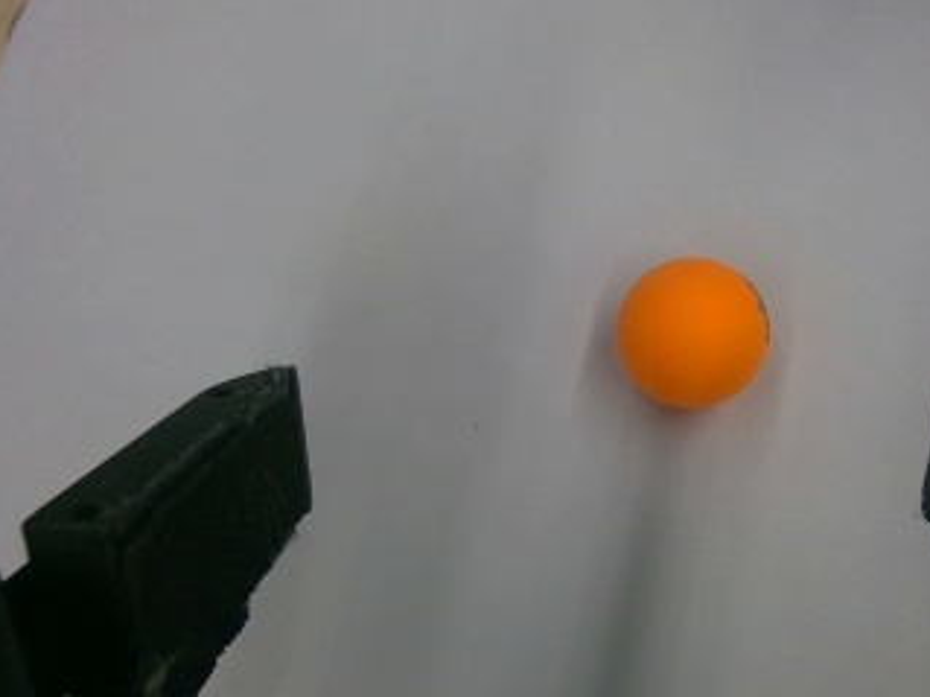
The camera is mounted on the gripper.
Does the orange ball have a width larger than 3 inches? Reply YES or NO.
NO.
